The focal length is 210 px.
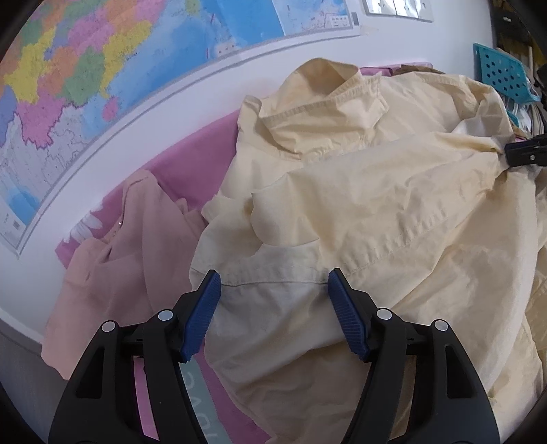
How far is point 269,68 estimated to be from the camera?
0.821ft

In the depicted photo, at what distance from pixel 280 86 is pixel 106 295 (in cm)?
34.4

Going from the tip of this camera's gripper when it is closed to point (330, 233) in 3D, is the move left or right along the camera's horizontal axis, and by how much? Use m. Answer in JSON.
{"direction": "right", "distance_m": 0.031}

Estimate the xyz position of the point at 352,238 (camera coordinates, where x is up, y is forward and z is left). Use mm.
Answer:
(-9, 109, -42)

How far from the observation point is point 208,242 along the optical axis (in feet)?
0.417

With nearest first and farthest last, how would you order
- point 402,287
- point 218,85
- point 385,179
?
point 402,287 < point 385,179 < point 218,85

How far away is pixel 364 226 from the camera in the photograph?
0.358 feet

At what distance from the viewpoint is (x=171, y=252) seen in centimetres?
16.9

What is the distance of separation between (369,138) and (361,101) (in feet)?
0.144

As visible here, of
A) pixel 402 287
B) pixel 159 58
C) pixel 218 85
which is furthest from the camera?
pixel 218 85

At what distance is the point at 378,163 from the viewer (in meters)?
0.119

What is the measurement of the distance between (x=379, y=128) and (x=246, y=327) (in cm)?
23.8

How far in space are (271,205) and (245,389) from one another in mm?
103

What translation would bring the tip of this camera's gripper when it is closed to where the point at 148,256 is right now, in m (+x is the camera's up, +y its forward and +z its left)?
(0.005, 0.030, 0.111)

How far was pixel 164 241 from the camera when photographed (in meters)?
0.175

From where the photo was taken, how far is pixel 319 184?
11.8 cm

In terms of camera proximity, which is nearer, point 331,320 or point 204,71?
point 331,320

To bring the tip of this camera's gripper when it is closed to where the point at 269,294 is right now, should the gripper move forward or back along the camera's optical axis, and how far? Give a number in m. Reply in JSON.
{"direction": "back", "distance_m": 0.029}

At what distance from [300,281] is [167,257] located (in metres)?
0.123

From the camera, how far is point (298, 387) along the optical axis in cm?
8.1

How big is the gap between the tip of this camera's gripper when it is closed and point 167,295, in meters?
0.089

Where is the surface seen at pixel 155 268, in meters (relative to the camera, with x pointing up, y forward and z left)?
(-0.038, 0.156, 0.101)

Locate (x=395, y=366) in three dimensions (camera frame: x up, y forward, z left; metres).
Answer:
(-0.044, 0.045, -0.037)

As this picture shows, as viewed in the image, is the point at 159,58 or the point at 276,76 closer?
the point at 159,58

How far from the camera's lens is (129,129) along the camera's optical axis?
0.755ft

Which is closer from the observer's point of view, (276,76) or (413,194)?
(413,194)

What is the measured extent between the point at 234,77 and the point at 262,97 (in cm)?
5.5
